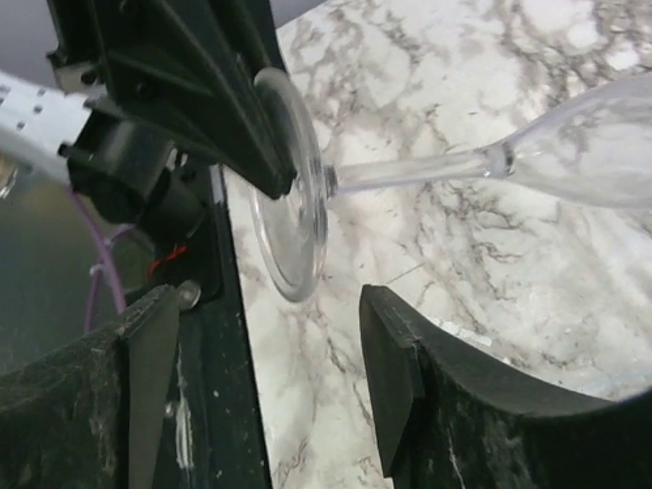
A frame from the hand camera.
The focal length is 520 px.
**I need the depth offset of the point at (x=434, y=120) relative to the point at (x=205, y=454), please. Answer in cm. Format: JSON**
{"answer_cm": 6.9}

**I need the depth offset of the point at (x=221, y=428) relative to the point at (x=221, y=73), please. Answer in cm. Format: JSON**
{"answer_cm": 24.4}

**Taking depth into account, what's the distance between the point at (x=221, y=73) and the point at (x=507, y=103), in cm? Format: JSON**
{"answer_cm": 34.4}

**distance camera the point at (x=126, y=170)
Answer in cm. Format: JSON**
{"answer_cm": 39.6}

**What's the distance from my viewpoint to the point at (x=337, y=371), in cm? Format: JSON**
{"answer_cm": 37.9}

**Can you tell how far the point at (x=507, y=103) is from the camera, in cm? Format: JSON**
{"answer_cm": 43.5}

